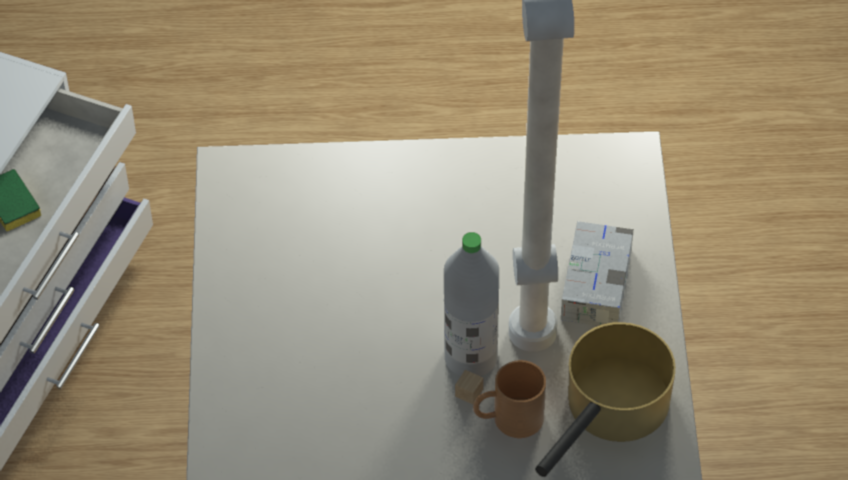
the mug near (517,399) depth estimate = 3.88 metres.
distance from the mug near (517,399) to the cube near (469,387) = 0.08 metres.
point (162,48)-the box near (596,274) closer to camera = The box near (596,274).
